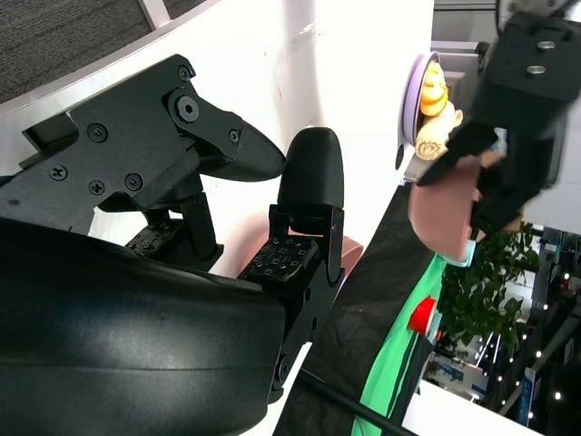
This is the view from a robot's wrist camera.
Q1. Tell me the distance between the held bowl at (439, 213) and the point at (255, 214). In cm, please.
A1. 18.1 centimeters

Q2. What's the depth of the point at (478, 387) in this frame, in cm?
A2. 519.4 centimeters

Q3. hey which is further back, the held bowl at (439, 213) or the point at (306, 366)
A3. the point at (306, 366)

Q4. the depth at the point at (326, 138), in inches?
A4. 5.5 inches

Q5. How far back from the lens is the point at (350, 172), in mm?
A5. 559 millimeters

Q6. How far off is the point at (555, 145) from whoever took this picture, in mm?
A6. 274 millimeters

